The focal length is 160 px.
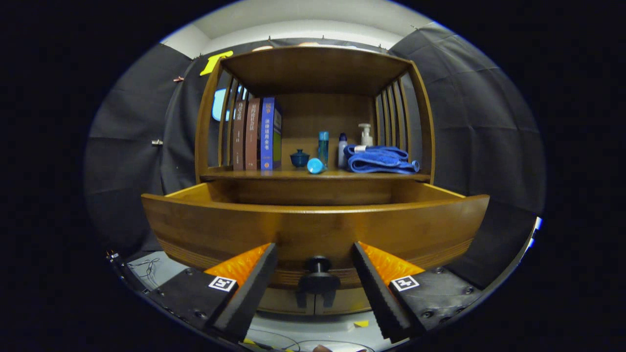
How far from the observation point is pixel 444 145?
678 mm

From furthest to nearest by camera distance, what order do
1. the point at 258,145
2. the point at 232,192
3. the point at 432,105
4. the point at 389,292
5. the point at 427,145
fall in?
1. the point at 432,105
2. the point at 258,145
3. the point at 232,192
4. the point at 427,145
5. the point at 389,292

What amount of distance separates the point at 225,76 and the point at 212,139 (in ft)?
1.98

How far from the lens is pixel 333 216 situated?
141 mm

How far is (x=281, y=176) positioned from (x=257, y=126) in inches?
10.49

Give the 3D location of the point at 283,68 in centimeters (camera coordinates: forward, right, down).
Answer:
(36.7, -10.4, -40.7)

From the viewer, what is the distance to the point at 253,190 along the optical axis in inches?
16.78

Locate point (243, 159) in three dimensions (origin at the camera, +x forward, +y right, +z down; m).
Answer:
(0.453, -0.226, -0.083)

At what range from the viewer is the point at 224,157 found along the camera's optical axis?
1.404ft

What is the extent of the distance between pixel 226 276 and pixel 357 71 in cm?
60.0

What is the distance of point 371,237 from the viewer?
0.480ft

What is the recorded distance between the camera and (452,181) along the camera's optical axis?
65.2 cm

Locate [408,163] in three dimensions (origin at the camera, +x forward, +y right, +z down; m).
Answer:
(0.345, 0.223, -0.054)

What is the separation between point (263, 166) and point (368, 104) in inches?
20.92

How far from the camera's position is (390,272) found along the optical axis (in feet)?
0.28

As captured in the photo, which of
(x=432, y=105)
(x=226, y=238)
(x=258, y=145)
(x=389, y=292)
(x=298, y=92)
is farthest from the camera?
(x=432, y=105)

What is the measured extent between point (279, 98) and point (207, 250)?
2.213 feet

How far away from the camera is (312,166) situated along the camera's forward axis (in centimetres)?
32.1

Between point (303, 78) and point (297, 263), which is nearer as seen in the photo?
point (297, 263)

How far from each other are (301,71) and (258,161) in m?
0.37

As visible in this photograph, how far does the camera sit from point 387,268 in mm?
90

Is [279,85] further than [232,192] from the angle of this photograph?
Yes
